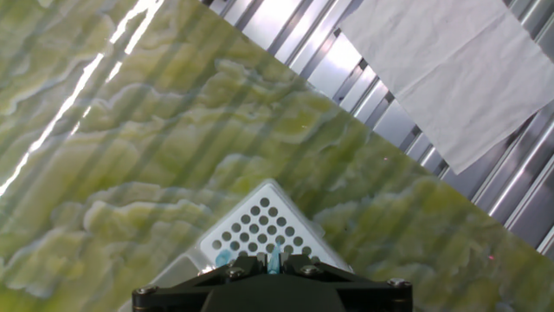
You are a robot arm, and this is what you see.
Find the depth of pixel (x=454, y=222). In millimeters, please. roughly 373 mm
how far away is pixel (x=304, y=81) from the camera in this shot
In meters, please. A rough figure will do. roughly 0.38 m
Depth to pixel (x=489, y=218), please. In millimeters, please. roughly 373 mm
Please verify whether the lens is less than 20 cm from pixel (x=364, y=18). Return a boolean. false
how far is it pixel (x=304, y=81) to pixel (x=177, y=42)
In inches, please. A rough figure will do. roughly 5 in
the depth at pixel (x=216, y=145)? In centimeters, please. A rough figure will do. roughly 38 cm
